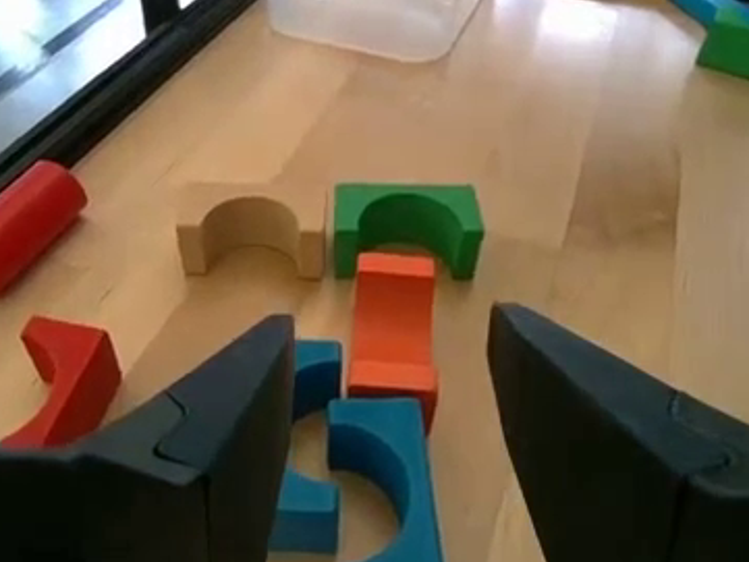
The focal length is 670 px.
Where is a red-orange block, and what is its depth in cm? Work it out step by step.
Location: (395, 318)
Opposite edges: (351, 338), (431, 342)
Size in pixels = sqrt((431 - 351)^2 + (342 - 338)^2) = 80 px
Actual size ≈ 3.0 cm
Depth = focal length * actual size / size in pixels = 670 * 3.0 / 80 = 25.1 cm
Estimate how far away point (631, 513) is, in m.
0.064
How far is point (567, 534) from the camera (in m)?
0.077
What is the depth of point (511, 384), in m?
0.093
